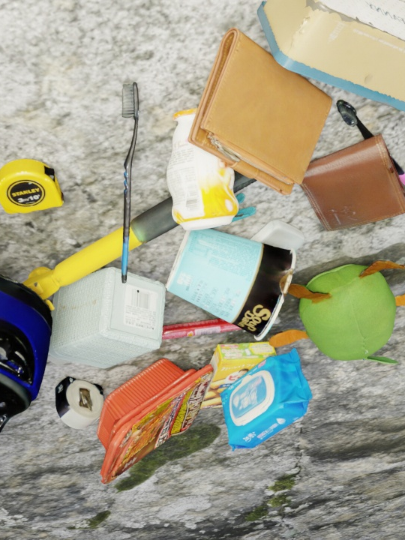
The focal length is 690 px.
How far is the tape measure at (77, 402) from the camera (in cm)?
96.8
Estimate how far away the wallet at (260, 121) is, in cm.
62.3
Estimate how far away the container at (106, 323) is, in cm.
77.2
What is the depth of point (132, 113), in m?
0.630
